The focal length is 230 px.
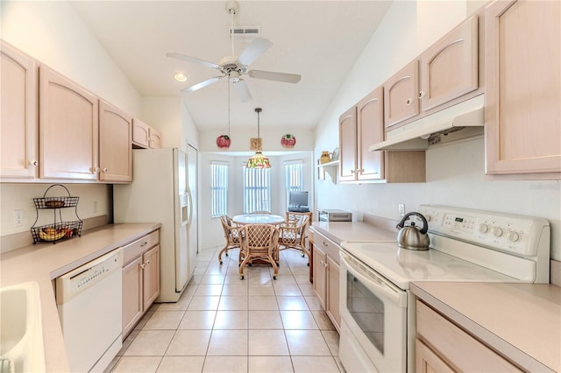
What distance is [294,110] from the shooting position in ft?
13.8

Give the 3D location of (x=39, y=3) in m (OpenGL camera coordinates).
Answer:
(-1.88, 1.43, -1.83)

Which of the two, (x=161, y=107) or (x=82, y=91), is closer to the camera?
(x=82, y=91)

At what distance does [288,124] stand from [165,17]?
2.87 meters

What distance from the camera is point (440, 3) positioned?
1.58 m

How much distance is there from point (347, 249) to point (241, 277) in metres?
2.21

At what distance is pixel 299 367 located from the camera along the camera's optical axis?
5.78 feet

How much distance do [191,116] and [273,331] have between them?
364 centimetres

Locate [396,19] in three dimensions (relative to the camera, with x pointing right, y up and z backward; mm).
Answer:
(1026, 1475, -2074)

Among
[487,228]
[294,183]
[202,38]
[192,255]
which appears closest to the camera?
[487,228]

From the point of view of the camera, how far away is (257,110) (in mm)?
4160

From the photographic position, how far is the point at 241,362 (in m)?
1.81

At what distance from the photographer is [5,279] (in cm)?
111

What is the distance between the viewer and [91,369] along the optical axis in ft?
4.76

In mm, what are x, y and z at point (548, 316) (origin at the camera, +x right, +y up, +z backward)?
(866, -421, -759)

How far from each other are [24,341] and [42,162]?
1.27 meters

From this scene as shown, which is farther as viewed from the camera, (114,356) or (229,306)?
(229,306)

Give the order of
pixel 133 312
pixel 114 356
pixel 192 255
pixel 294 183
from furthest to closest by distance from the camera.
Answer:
pixel 294 183 → pixel 192 255 → pixel 133 312 → pixel 114 356

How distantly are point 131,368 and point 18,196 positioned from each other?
1.49 meters

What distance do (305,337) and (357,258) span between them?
1.12m

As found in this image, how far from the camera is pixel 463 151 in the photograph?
57.6 inches

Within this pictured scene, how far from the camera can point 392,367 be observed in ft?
3.58
